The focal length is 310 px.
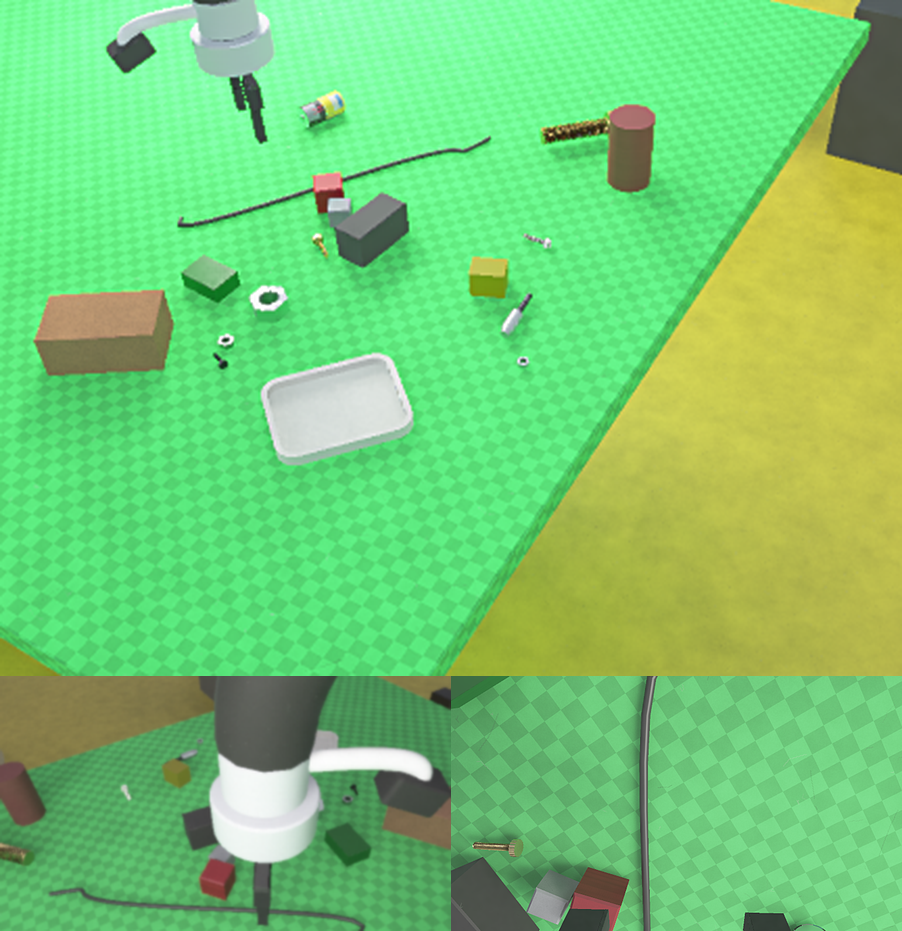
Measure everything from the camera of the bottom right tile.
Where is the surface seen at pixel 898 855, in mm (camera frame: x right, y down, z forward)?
(150, 35, 209)

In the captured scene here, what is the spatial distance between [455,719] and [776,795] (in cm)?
20.1

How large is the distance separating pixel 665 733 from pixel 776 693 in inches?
2.63

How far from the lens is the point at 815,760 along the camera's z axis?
187 millimetres

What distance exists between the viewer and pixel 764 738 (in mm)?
184

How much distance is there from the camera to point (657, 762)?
0.632 ft

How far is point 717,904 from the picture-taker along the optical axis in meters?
0.23

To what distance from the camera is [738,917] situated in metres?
0.23

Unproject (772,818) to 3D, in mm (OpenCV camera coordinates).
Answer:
(63, 10, 203)

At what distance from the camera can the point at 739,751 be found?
0.19m

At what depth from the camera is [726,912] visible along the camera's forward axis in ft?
0.77

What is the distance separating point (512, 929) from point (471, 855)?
6.0 centimetres

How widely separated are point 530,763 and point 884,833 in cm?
23.2

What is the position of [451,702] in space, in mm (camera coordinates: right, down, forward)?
(-120, -54, 170)

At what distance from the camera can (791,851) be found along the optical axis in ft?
0.69

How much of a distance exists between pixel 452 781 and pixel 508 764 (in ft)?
0.14

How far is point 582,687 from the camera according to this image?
178mm
